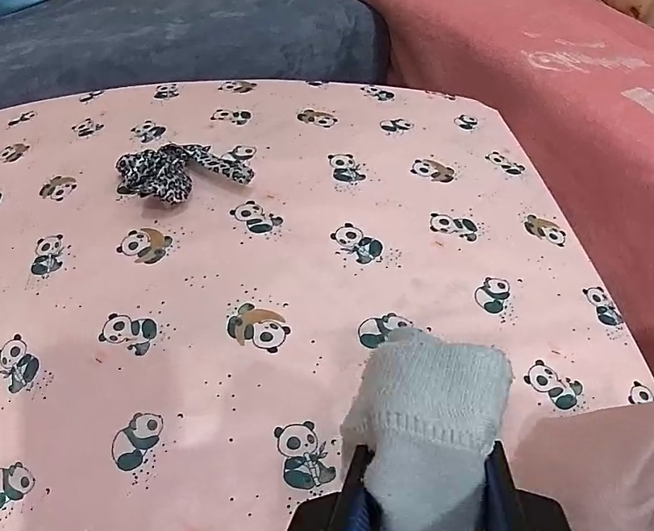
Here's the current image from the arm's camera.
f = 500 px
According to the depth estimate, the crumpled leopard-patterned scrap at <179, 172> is thirty-three centimetres from the camera.
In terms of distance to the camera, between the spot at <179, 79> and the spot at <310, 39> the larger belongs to the spot at <310, 39>.
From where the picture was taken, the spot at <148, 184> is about thirty-two centimetres away.
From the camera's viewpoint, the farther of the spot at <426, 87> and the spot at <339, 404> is the spot at <426, 87>.
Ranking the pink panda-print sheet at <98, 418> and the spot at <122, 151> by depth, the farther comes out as the spot at <122, 151>.
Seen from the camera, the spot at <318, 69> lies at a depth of seventy-two centimetres.
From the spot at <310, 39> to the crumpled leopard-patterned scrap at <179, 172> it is forty-five centimetres.
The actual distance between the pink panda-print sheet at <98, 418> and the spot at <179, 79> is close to forty-nine centimetres.
